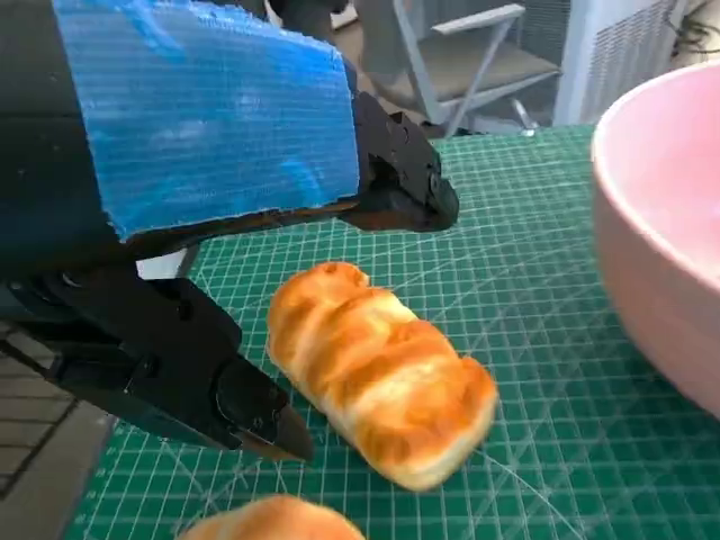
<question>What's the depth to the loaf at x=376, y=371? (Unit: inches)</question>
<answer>6.5</answer>
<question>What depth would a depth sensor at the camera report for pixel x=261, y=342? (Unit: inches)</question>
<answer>9.4</answer>
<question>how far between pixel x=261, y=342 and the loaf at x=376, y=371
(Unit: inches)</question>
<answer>3.8</answer>
